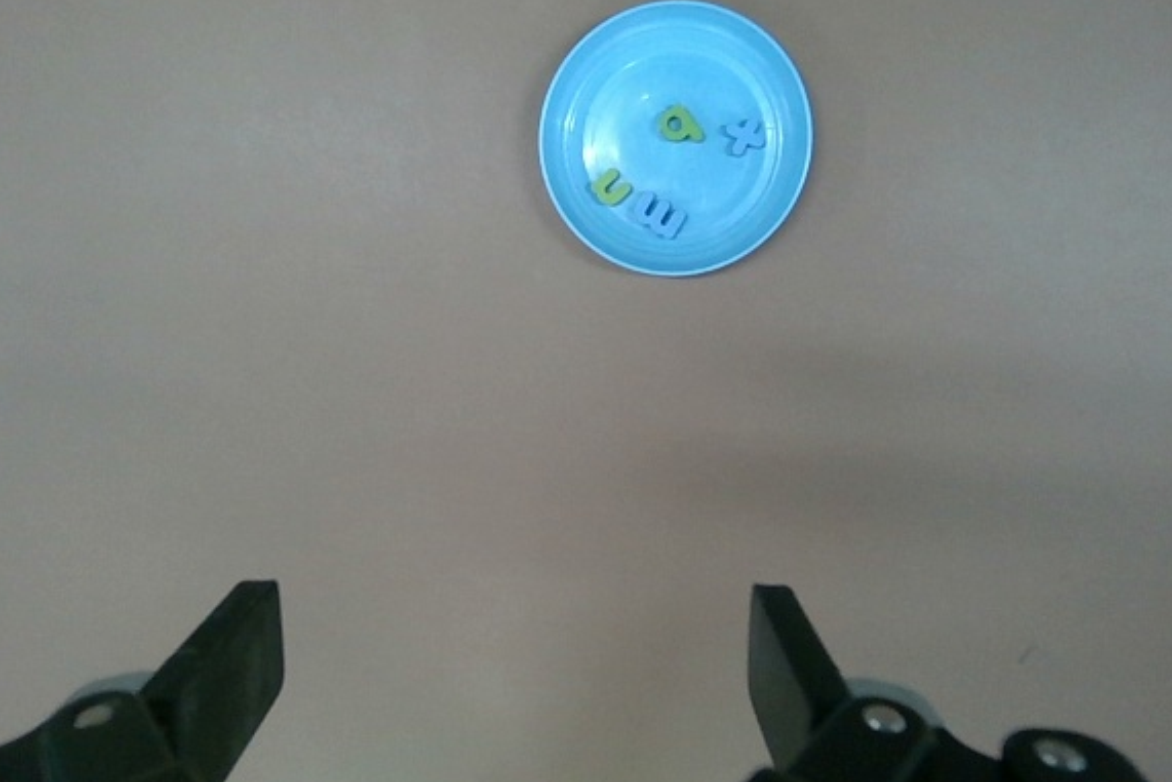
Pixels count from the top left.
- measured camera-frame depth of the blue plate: 60.0 cm
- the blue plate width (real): 20.0 cm
